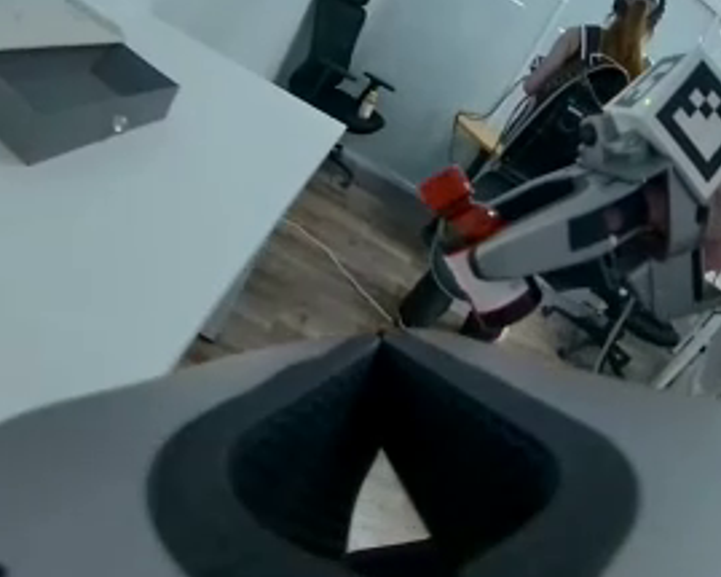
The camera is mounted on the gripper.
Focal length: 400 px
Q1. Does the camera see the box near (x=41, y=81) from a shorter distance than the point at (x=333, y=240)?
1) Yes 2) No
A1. 1)

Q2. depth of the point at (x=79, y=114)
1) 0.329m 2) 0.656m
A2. 1)

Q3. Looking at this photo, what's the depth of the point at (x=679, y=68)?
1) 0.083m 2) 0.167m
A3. 2)

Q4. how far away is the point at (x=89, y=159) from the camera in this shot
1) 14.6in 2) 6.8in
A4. 1)

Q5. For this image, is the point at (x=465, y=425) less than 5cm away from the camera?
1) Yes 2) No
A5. 2)

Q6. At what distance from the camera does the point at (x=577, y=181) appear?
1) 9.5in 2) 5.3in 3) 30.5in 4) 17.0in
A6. 1)

